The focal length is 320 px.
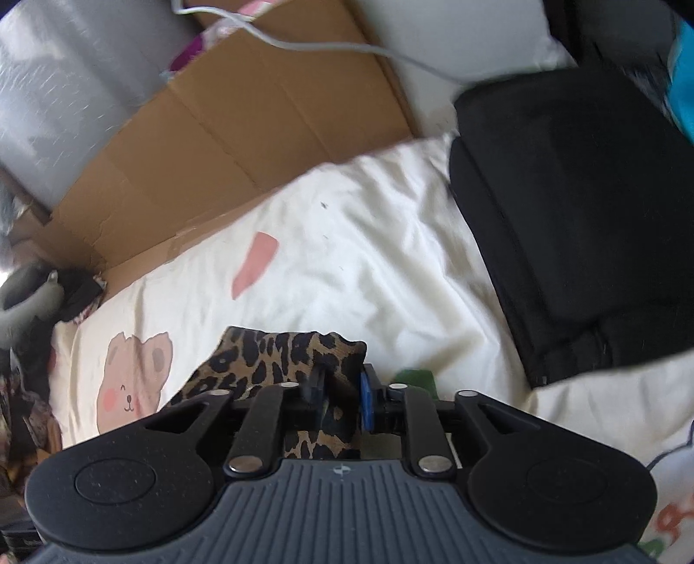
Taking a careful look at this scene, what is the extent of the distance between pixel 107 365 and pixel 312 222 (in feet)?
1.256

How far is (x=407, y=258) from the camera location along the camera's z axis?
242 mm

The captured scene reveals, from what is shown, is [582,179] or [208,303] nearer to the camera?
[582,179]

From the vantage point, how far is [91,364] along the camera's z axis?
41.5 cm

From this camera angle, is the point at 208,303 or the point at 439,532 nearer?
the point at 439,532

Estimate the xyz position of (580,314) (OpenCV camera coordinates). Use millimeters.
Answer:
(131, 10, 144)

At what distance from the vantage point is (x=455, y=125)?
0.324 m

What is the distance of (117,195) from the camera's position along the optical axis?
45.5 cm

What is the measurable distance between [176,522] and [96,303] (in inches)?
29.71

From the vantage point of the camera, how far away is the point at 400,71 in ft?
0.907

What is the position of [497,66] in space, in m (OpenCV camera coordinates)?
(0.165, -0.247, 0.252)

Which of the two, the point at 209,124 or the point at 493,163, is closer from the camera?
the point at 493,163

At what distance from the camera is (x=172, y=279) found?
16.00 inches

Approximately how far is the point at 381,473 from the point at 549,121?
29.1 centimetres

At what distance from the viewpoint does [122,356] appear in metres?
0.372

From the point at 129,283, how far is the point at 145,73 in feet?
1.306

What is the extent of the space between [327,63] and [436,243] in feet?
0.724

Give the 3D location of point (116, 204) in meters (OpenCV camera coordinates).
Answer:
(-0.426, -0.171, 0.474)

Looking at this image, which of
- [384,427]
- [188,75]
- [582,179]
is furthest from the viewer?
[188,75]

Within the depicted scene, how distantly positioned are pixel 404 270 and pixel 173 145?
0.367 meters

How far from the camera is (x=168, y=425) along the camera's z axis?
2.66 inches

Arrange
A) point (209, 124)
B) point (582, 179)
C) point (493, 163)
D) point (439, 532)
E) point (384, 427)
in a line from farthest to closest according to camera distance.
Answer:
point (209, 124) > point (493, 163) > point (582, 179) > point (384, 427) > point (439, 532)

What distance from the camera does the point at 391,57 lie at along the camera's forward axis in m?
0.261
